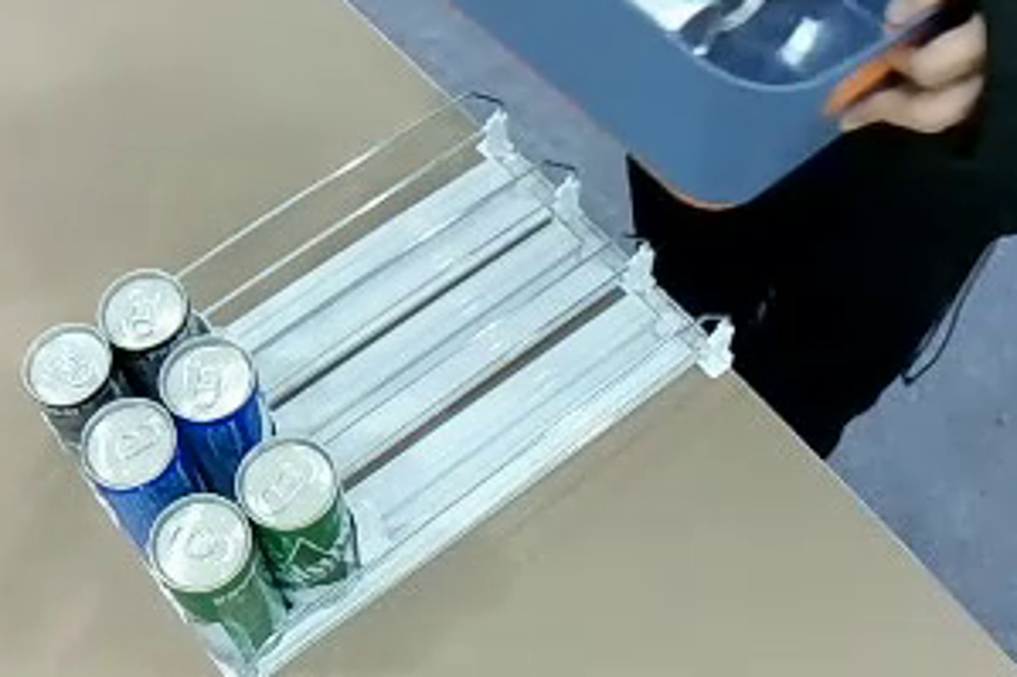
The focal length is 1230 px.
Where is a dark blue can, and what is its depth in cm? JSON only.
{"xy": [209, 379], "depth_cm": 63.3}
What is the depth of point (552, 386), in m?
0.783
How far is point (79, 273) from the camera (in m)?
0.832
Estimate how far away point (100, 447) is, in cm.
61.6
